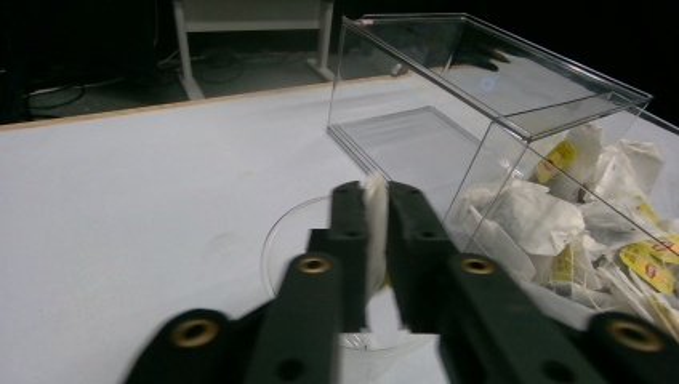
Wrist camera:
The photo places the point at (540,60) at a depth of 30.7 centimeters.
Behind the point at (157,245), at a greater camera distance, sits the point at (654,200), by 13.0 centimeters.
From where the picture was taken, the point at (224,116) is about 34.8 centimeters away.
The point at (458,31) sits 36.2 centimeters from the camera.
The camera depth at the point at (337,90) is 32.1 centimeters.
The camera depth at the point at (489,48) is 34.5 centimeters.
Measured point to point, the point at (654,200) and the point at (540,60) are 20.0 centimeters apart.
